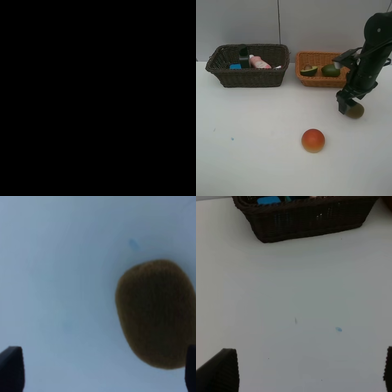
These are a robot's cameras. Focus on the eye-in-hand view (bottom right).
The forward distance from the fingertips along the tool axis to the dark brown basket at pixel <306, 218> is 17 inches.
